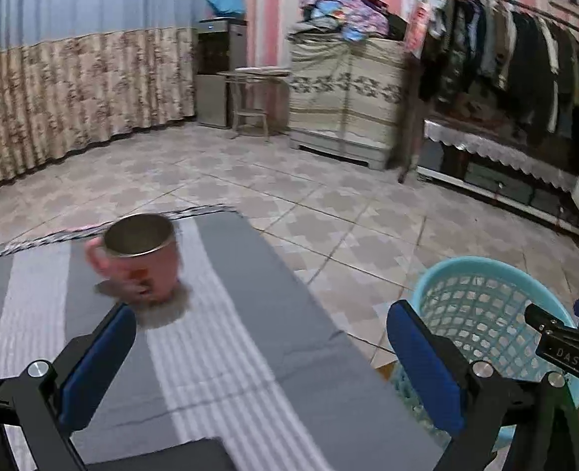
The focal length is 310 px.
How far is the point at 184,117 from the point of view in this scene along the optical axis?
2.739m

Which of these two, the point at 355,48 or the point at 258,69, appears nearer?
the point at 355,48

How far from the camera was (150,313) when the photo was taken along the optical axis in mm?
268

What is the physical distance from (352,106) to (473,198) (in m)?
0.992

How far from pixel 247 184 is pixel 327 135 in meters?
0.723

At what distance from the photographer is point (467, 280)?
35.3 centimetres

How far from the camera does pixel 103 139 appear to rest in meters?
2.131

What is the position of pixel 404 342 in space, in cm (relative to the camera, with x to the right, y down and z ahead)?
(4.0, 3.7, 9.7)

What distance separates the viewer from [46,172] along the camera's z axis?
168.7 centimetres

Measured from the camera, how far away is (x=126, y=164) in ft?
5.974

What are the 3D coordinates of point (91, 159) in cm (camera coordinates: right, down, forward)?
(-146.1, -55.8, 190.1)

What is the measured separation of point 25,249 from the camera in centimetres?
30.6

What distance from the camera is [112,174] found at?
1688mm

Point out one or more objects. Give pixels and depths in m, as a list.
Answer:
- pink metal-lined mug (140, 256): 0.237 m
- grey-and-white striped tablecloth (230, 351): 0.247 m

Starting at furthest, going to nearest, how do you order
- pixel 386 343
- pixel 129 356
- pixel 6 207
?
pixel 6 207, pixel 386 343, pixel 129 356

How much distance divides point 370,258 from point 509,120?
158.2cm

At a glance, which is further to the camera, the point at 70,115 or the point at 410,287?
the point at 70,115

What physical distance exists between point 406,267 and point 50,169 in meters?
2.352
